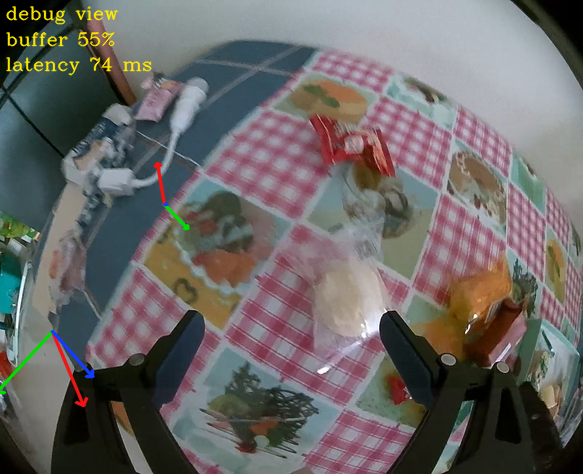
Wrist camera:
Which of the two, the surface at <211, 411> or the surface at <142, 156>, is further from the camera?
The farther one is the surface at <142, 156>.
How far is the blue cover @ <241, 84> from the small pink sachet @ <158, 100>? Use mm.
~137mm
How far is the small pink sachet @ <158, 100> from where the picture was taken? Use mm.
Around 249mm.
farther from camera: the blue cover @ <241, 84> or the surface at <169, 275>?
That would be the blue cover @ <241, 84>.
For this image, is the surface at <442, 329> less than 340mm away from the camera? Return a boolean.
true
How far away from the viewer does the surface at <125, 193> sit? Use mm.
218mm.
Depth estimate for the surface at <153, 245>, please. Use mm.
Somewhere near 205mm.
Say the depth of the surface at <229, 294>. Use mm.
About 188mm.
